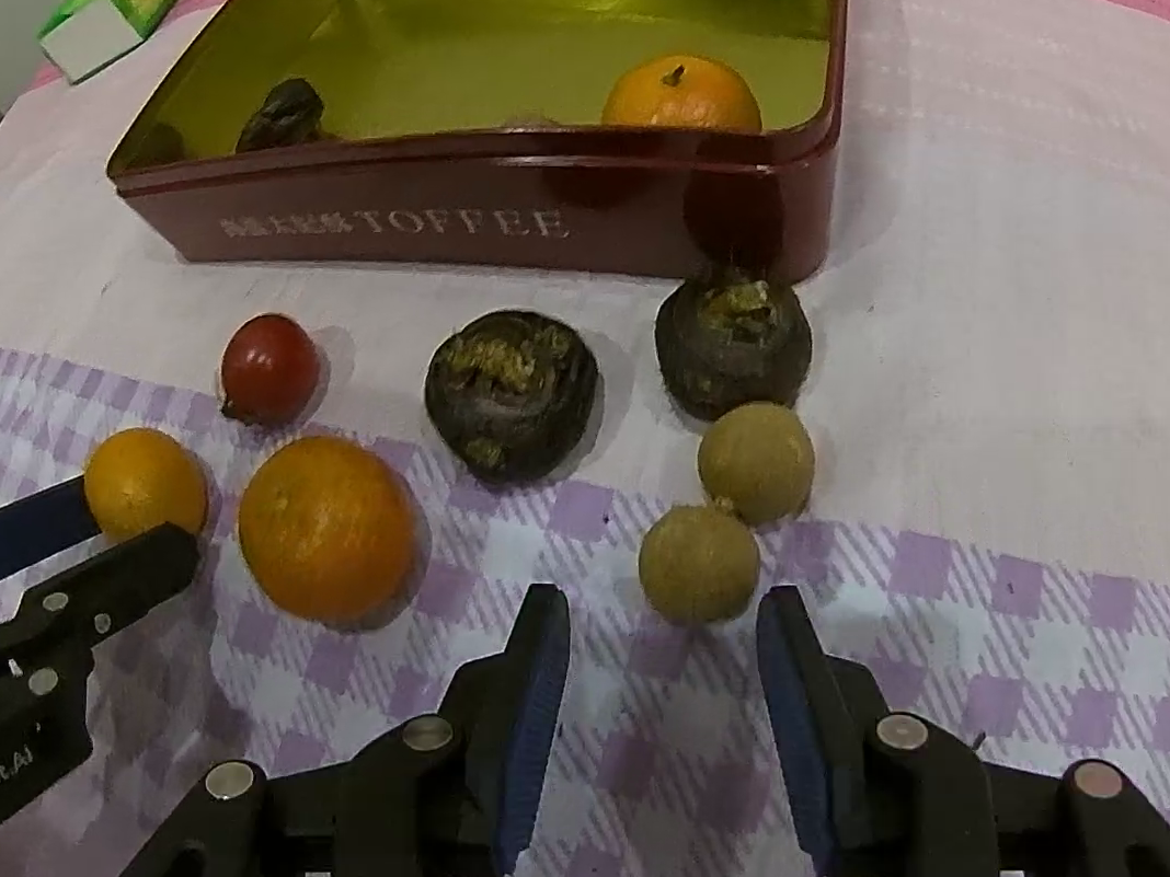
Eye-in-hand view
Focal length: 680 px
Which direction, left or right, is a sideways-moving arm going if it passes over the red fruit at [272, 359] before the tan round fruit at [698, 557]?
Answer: right
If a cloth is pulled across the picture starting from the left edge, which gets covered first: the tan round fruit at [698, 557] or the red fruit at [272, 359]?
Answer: the red fruit
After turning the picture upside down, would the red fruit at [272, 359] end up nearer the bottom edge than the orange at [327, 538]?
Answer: yes
